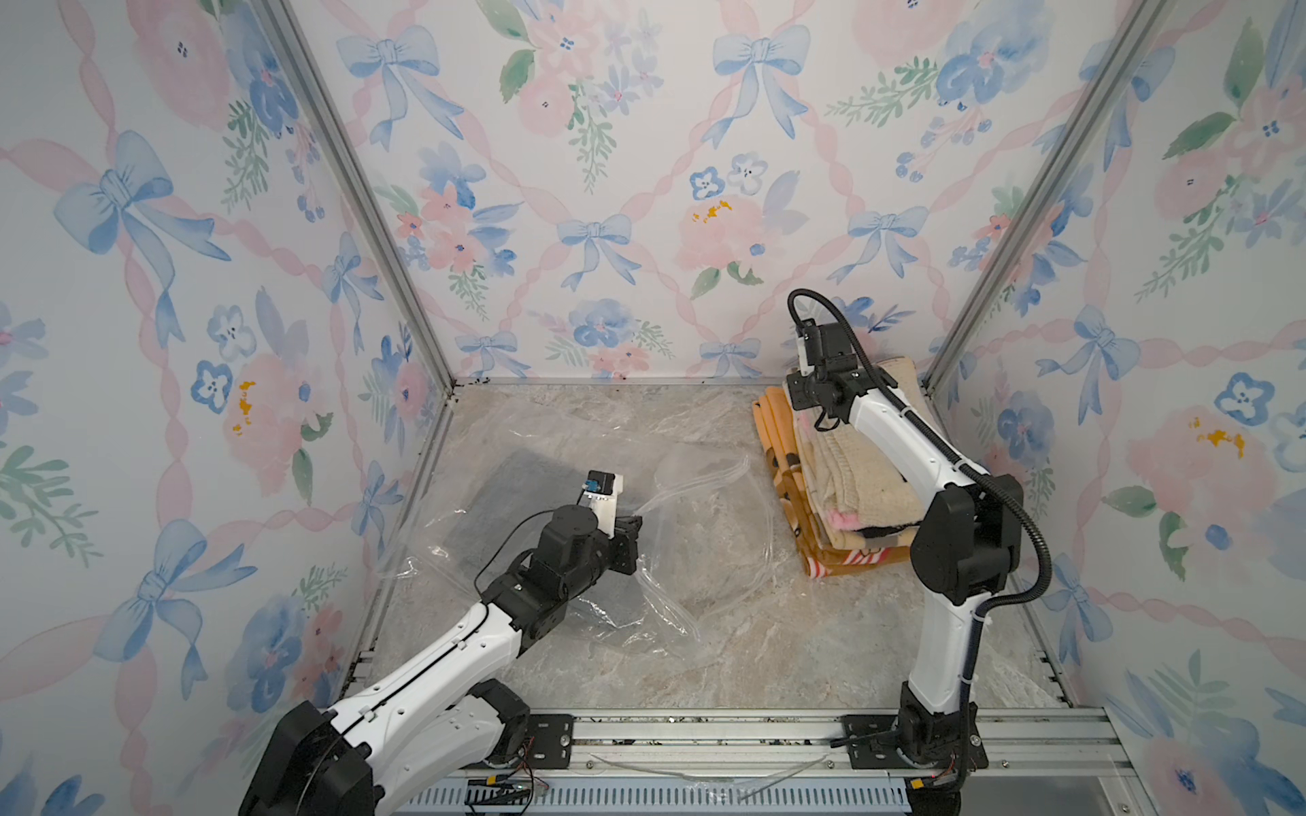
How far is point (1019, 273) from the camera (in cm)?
98.5
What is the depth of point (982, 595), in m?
0.570
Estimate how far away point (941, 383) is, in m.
1.244
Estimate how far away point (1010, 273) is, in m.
1.003
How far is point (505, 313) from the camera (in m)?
1.127
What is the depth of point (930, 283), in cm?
107.0
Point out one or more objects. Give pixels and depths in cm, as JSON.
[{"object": "clear plastic vacuum bag", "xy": [708, 525], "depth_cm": 99.5}, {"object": "grey fleece blanket", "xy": [506, 490], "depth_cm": 98.9}]
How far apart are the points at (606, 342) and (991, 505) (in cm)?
85.2
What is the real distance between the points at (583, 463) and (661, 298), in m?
0.395
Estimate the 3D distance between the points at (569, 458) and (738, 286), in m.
0.515
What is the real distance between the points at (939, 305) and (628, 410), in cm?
72.5
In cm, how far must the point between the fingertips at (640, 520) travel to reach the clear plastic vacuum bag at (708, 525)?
22.5
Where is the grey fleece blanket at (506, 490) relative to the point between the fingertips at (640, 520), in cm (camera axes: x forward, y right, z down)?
17.6, -26.8, -2.8
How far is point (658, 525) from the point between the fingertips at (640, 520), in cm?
6.8
